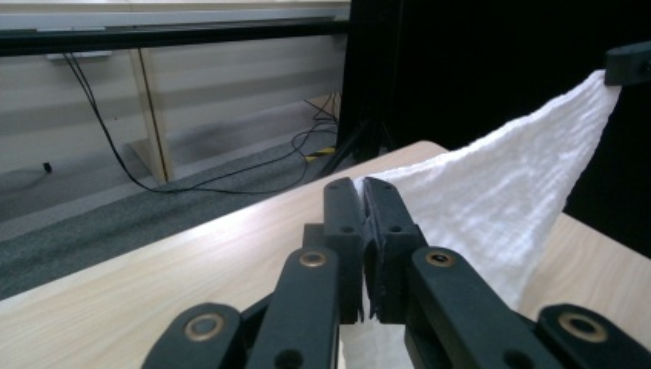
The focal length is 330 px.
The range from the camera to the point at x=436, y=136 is 1.39 m.
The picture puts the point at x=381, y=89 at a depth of 1.49 m.
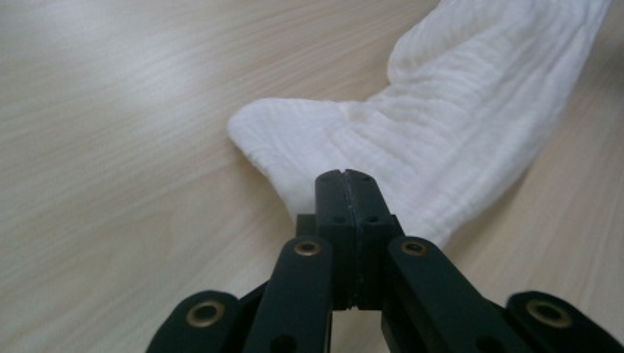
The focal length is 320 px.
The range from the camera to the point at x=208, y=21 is 0.27 m.
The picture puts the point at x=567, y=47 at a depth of 0.19 m.
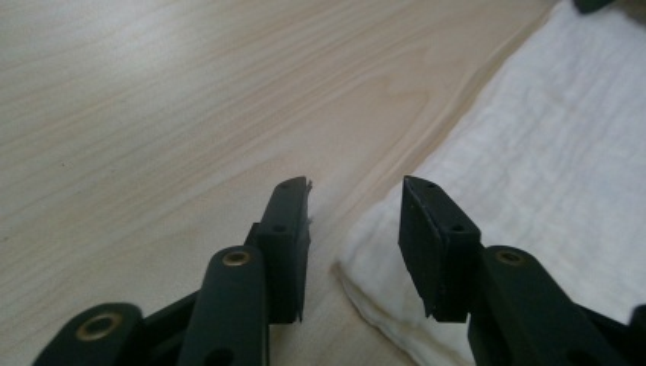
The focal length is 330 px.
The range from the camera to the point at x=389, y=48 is 0.19 m.
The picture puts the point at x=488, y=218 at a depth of 0.14 m.
